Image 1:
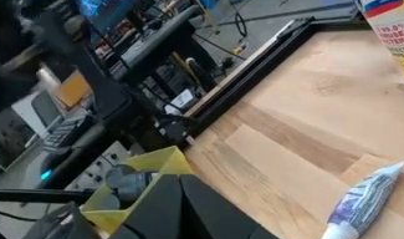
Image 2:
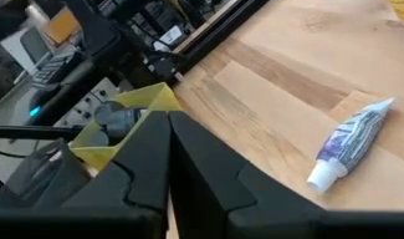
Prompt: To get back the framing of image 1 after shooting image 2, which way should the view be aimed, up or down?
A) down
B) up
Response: B

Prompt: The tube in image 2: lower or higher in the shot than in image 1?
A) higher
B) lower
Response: A

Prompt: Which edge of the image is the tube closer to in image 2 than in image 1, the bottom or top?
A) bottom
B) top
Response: B

